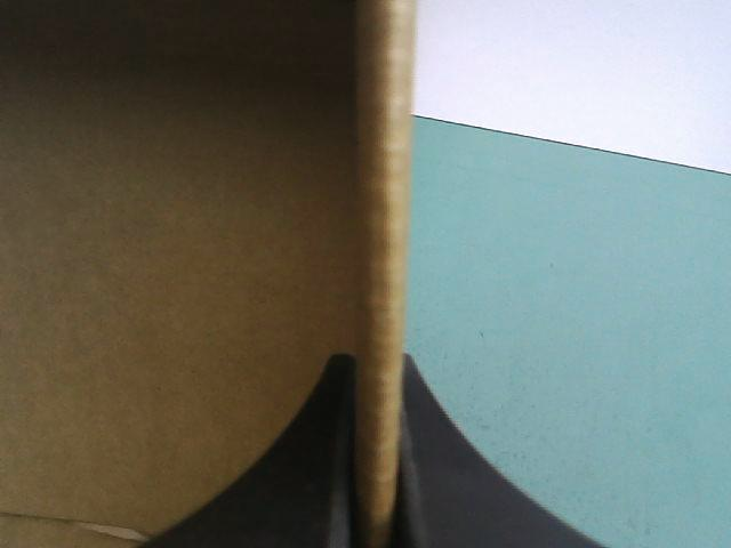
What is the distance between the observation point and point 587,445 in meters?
0.40

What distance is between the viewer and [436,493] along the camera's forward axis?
0.07m

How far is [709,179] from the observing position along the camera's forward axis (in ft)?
1.72

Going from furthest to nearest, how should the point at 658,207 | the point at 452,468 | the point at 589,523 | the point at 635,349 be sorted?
the point at 658,207
the point at 635,349
the point at 589,523
the point at 452,468

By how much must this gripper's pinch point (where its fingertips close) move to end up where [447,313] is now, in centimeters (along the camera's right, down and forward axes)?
(6.5, 2.0, 32.6)

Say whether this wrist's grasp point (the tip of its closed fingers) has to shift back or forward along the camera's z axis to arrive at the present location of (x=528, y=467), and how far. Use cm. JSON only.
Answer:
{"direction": "forward", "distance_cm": 26.5}

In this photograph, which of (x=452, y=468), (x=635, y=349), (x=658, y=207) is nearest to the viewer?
(x=452, y=468)

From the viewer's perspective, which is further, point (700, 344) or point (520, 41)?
point (520, 41)

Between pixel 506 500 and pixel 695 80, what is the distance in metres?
0.57

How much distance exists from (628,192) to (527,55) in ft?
0.52

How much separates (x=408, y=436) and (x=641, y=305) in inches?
16.80

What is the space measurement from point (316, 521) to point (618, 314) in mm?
438

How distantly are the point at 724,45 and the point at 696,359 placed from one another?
290mm

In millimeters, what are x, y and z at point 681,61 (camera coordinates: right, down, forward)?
(291, -171, 523)

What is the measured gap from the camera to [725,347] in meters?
0.44

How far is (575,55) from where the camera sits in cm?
53.4

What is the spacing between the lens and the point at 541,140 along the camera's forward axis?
547mm

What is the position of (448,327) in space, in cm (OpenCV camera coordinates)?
(6.6, 6.3, 44.2)

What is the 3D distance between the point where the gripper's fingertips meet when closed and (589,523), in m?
0.32

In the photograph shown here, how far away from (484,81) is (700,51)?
0.632ft

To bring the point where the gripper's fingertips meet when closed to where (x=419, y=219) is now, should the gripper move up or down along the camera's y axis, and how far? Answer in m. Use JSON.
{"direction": "up", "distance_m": 0.056}

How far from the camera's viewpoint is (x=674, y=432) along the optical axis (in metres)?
0.40

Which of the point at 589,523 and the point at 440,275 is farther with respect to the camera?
the point at 440,275

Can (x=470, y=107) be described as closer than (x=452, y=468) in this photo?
No

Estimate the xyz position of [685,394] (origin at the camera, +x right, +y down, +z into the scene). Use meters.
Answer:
(0.235, 0.108, 0.416)

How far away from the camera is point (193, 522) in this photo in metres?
0.06

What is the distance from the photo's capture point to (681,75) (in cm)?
52.6
